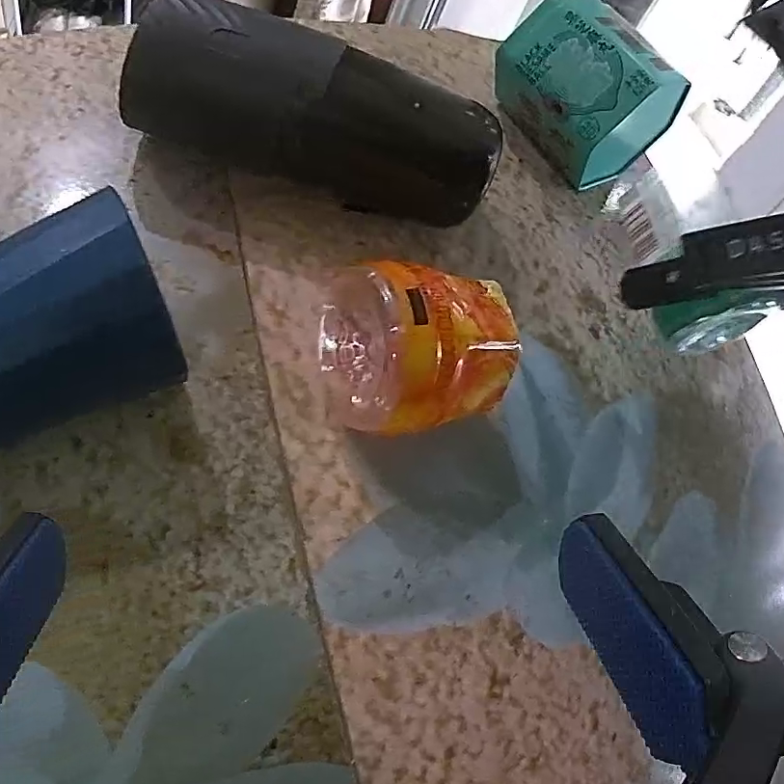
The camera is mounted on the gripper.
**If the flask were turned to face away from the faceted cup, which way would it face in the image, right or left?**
right

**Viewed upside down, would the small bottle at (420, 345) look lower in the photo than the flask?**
no

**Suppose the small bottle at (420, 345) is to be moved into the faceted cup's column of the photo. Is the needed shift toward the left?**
yes

